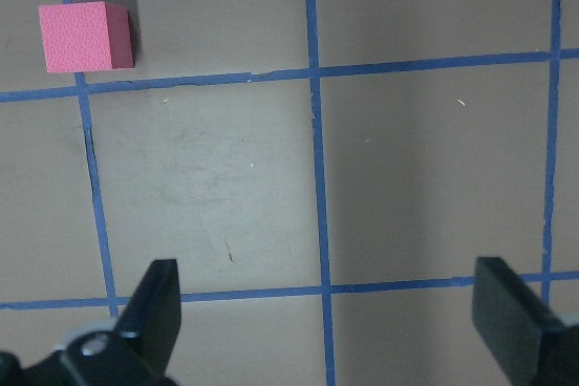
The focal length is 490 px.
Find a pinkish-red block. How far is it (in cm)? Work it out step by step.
Position in the image: (85, 35)
Edge pixels: (43, 40), (129, 33)
Span in the image = √((129 − 43)² + (40 − 33)²) = 86 px
Actual span ≈ 7.6 cm
Distance = focal length × actual span ÷ span in the image = 490 × 7.6 ÷ 86 = 43.3 cm
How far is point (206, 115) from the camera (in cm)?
50.8
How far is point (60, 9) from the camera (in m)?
0.43
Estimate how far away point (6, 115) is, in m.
0.51
